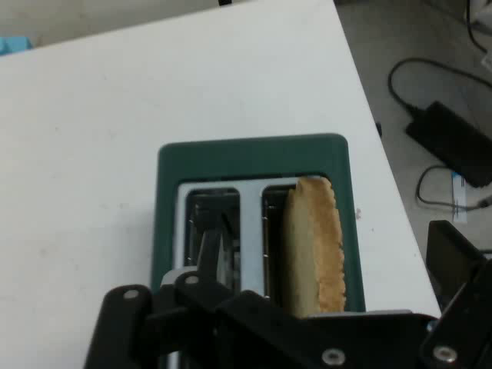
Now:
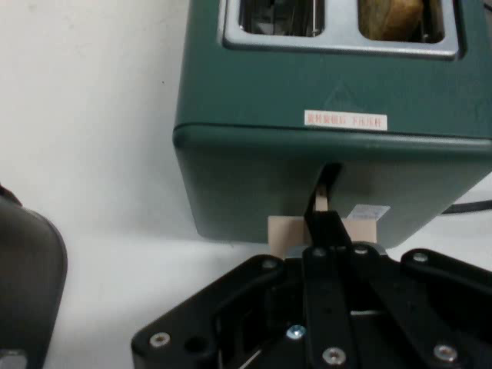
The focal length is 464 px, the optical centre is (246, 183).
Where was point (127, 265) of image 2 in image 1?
out of view
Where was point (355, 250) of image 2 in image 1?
out of view
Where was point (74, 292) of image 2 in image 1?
out of view
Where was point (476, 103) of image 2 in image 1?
out of view
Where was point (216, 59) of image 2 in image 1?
out of view
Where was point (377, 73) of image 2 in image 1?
out of view
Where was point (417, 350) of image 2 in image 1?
on the gripper
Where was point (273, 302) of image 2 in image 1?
out of view
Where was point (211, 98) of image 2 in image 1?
out of view
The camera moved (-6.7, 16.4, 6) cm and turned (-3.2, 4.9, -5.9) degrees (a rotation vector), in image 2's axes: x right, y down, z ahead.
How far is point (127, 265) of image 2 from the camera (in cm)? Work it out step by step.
Same point in image 1: out of view, so can't triangulate
Estimated depth ≈ 31.4 cm
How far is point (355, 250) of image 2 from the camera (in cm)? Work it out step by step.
Same point in image 1: out of view, so can't triangulate
Estimated depth ≈ 15.3 cm
